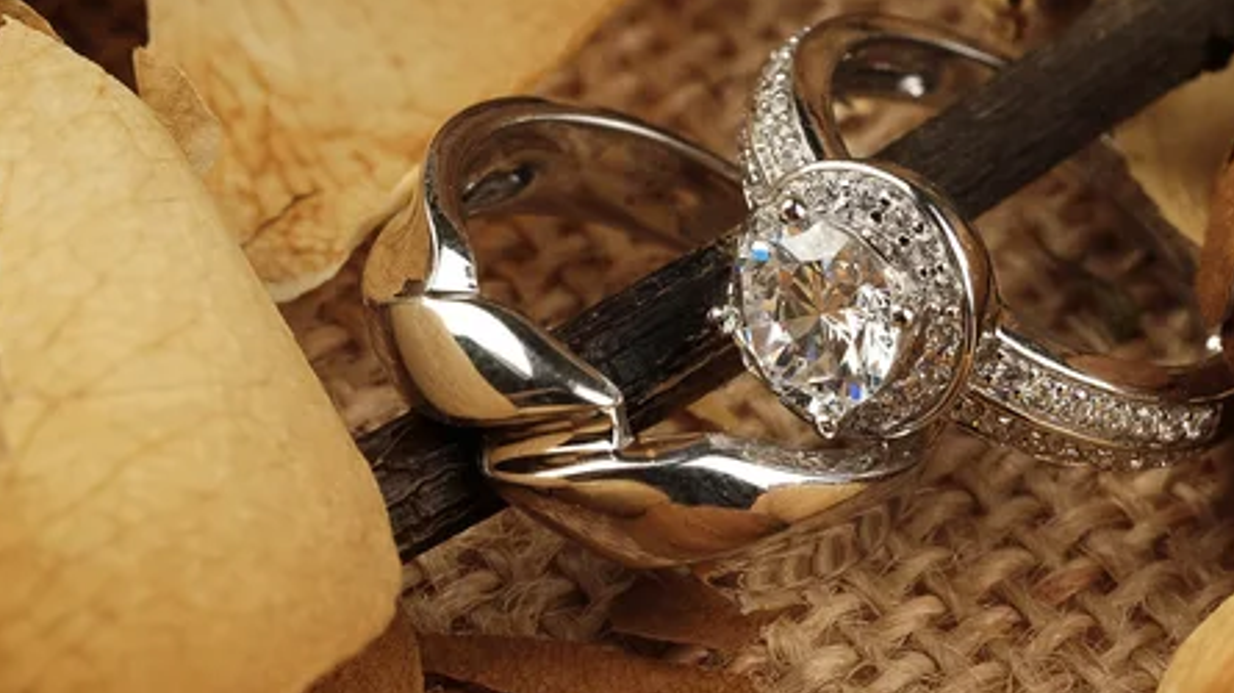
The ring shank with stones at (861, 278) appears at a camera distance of 12.2 cm.
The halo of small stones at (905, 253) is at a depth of 12.1 cm.
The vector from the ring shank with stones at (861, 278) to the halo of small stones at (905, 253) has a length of 0.2 cm.
